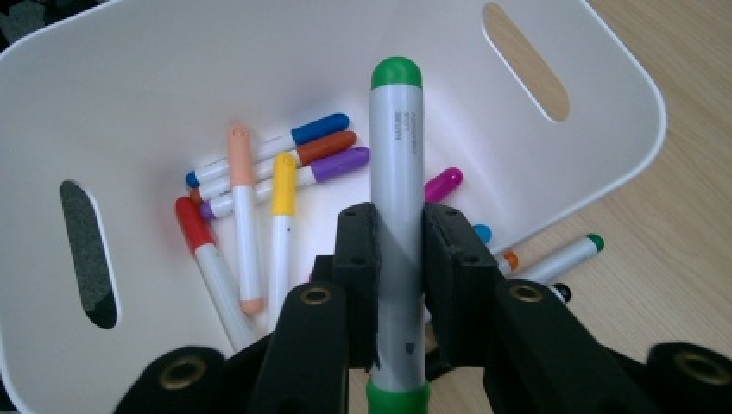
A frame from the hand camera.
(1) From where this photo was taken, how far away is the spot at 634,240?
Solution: 10.6 inches
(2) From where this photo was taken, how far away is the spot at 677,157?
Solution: 11.4 inches
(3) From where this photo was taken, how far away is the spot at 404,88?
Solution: 3.6 inches
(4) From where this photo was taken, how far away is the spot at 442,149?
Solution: 11.5 inches
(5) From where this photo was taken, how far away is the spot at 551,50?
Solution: 7.3 inches
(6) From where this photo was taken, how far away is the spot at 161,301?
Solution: 8.7 inches
